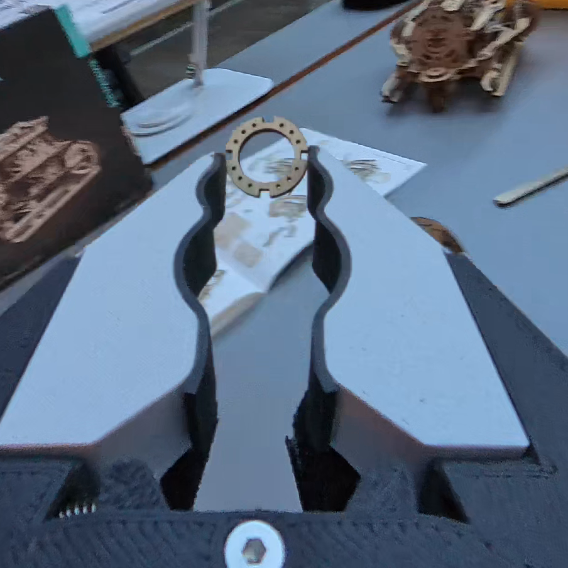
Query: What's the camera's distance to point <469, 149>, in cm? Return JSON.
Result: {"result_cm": 35.3}
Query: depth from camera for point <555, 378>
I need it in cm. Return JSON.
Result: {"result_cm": 7.6}
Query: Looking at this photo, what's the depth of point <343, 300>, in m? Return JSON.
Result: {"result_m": 0.086}
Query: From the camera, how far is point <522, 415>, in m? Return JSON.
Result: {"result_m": 0.071}
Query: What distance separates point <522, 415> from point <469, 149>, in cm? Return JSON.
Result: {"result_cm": 32.1}
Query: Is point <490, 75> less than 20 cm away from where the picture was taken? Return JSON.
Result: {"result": false}
